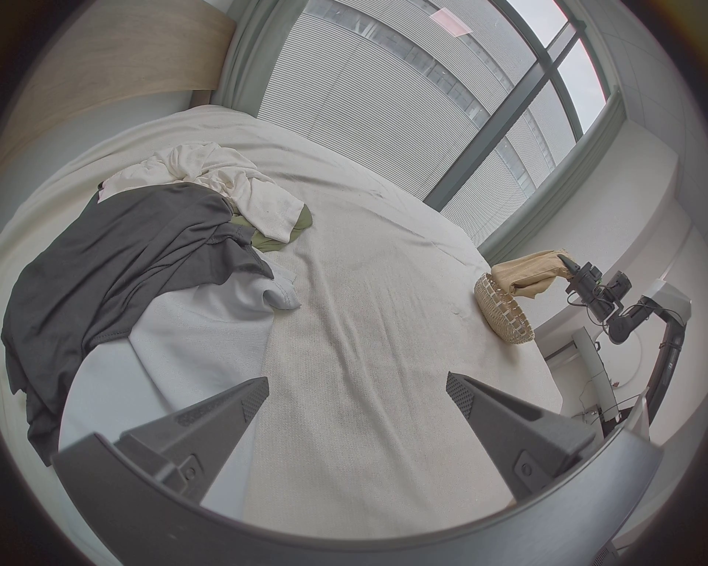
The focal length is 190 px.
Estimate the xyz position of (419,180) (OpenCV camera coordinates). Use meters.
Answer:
(0.493, -0.771, 1.269)

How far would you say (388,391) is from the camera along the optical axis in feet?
0.734

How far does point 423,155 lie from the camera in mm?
1128

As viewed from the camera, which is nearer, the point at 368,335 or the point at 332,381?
the point at 332,381

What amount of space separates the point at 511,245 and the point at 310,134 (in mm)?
1926

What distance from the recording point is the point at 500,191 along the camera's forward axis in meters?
1.244

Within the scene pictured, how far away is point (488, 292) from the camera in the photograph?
0.486m

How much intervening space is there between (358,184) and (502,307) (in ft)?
2.067

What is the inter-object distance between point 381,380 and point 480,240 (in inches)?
75.25

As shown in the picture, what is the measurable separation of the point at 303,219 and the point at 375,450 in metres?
0.360

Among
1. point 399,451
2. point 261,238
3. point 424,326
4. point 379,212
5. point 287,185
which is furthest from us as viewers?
point 379,212

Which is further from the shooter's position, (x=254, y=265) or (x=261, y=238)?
(x=261, y=238)

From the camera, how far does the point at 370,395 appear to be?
0.680 feet

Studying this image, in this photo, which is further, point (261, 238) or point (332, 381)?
point (261, 238)

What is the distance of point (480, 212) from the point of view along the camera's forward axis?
1.388 meters

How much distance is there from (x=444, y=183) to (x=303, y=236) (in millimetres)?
1384

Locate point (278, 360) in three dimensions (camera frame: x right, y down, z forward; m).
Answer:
(-0.078, 0.080, 0.184)

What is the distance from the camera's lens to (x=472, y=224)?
4.854 feet

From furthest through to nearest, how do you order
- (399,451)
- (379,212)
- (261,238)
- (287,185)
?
(379,212) > (287,185) > (261,238) > (399,451)

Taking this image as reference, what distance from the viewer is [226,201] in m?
0.213

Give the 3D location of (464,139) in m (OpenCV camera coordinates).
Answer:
(0.794, -1.032, 1.036)

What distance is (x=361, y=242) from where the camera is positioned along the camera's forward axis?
0.410m

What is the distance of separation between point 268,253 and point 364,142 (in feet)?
3.779
